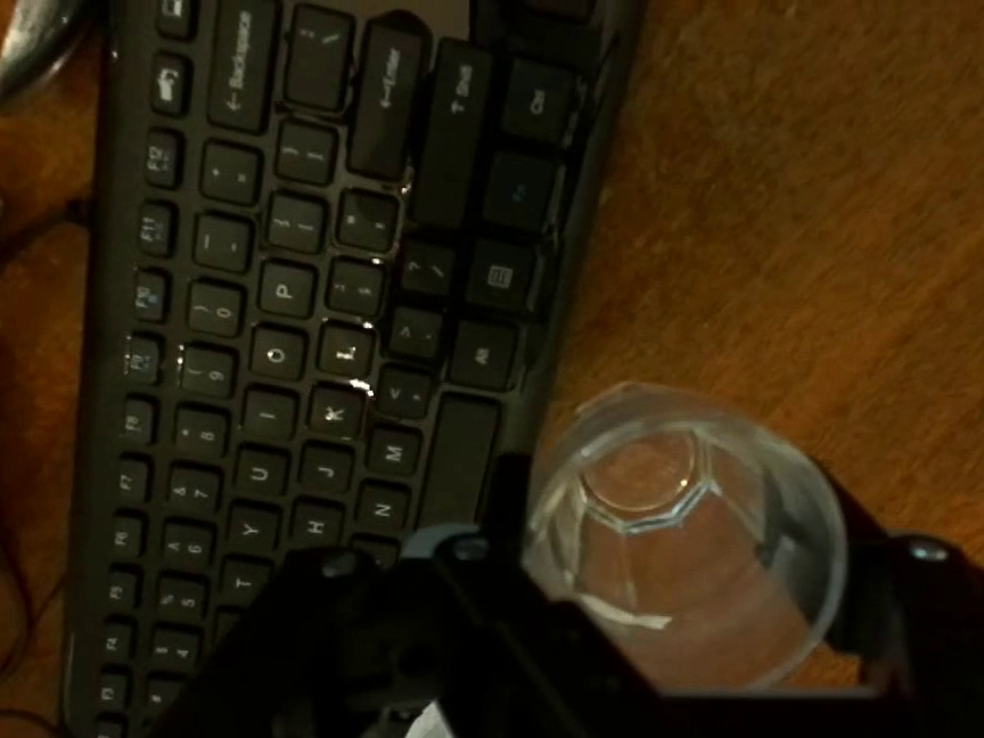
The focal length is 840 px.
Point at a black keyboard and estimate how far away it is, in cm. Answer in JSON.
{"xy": [355, 144], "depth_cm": 22.5}
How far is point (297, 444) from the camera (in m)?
0.25
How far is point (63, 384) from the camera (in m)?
0.27
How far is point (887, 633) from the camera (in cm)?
10.2
